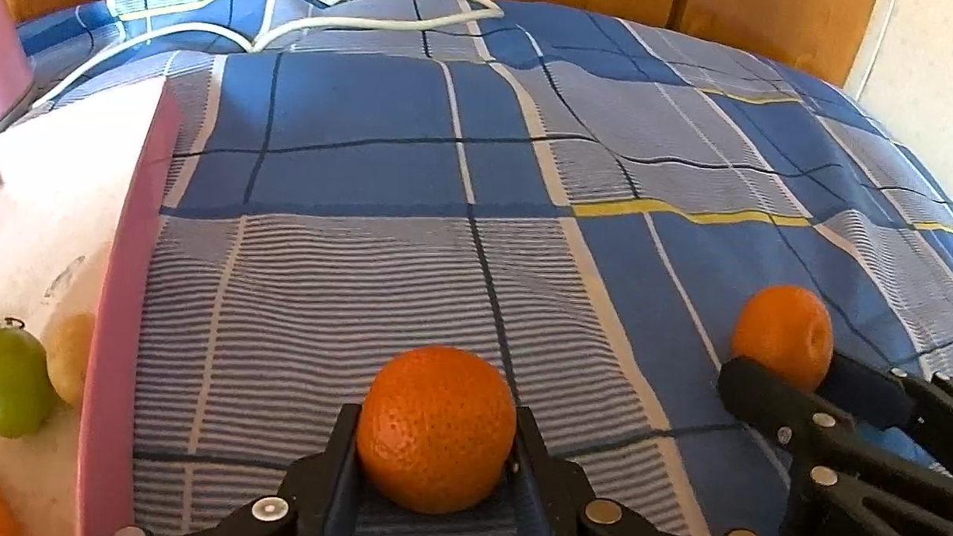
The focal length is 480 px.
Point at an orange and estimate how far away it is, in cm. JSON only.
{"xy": [436, 430], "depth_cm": 9.4}
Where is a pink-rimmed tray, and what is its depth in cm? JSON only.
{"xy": [59, 198], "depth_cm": 18.2}
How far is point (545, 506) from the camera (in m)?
0.078
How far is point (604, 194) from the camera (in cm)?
21.0
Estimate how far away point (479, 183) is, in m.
0.209
